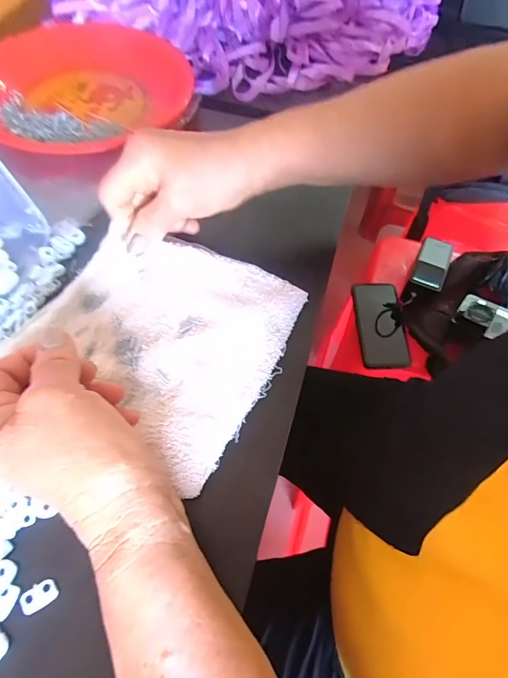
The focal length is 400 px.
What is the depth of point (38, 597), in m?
0.233
